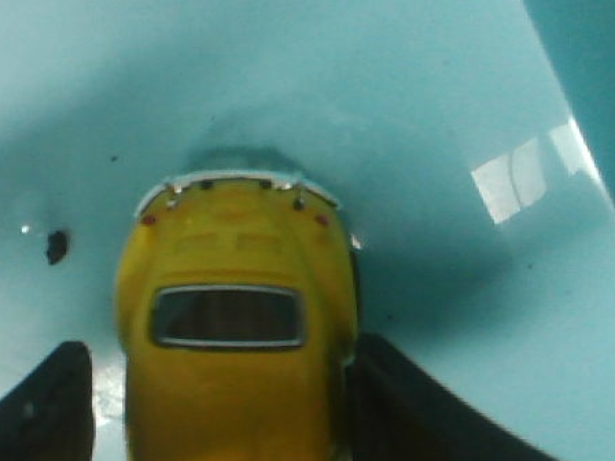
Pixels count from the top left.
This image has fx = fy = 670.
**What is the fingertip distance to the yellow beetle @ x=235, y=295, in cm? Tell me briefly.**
Roughly 2.4 cm.

